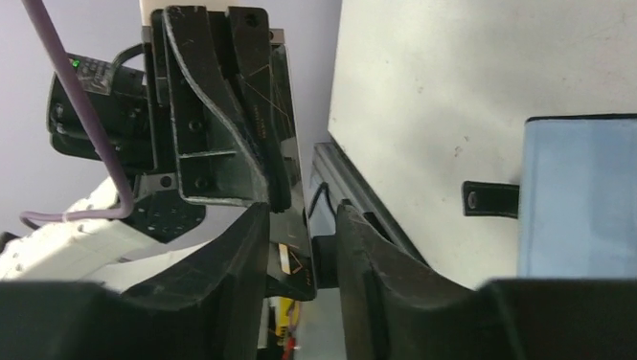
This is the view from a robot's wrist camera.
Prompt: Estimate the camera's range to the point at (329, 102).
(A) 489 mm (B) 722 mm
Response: B

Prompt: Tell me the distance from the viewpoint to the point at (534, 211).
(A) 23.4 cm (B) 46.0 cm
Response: A

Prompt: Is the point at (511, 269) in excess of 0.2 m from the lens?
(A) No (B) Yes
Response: B

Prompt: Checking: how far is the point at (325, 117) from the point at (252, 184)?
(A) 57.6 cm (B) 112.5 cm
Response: A

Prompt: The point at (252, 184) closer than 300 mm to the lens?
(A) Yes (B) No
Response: A

